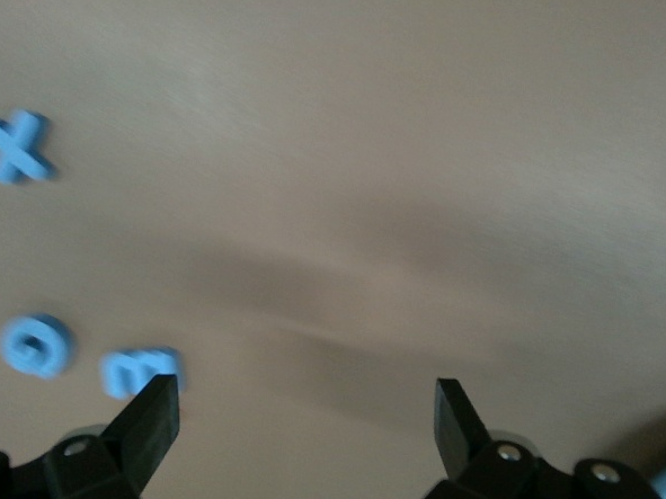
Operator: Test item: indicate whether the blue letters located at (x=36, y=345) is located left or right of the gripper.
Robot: left
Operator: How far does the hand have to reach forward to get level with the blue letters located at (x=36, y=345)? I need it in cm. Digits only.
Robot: 6.4
